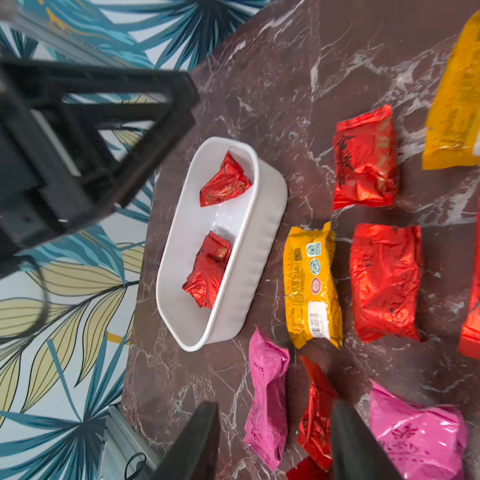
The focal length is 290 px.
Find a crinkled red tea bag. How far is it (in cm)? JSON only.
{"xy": [366, 134], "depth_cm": 25.8}
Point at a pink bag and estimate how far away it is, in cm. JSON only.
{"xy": [267, 423], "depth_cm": 27.9}
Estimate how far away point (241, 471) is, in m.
0.349
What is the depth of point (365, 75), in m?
0.303
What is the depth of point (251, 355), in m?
0.305
